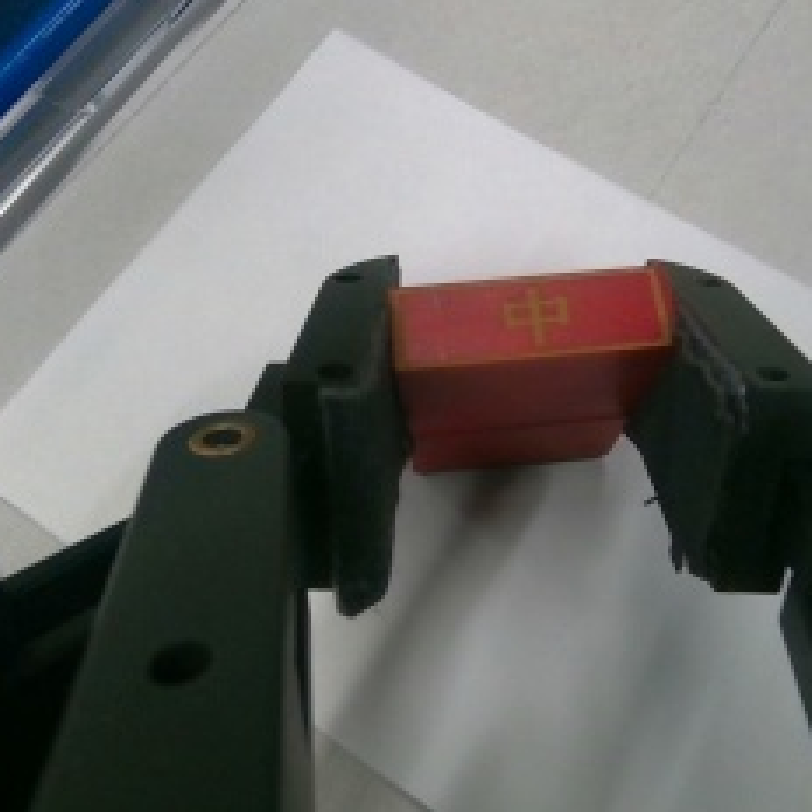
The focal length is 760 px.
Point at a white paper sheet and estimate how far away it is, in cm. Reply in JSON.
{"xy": [547, 687], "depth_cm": 11.4}
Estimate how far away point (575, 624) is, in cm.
11.6
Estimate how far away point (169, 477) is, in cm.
6.8
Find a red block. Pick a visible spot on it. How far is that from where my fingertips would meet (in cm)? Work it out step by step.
Where the fingertips would meet: at (502, 366), depth ≈ 10.8 cm
Red block: at (526, 355), depth ≈ 7.8 cm
Ahead = object depth - fingertip depth = 7.8 - 10.8 = -3.0 cm
Right of the fingertips ≈ 0.1 cm
Down from the fingertips ≈ 0.0 cm
Straight-line distance = √(ahead² + right² + down²) = √((-3.0)² + 0.1² + 0.0²) = 3.0 cm
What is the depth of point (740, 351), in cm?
7.8
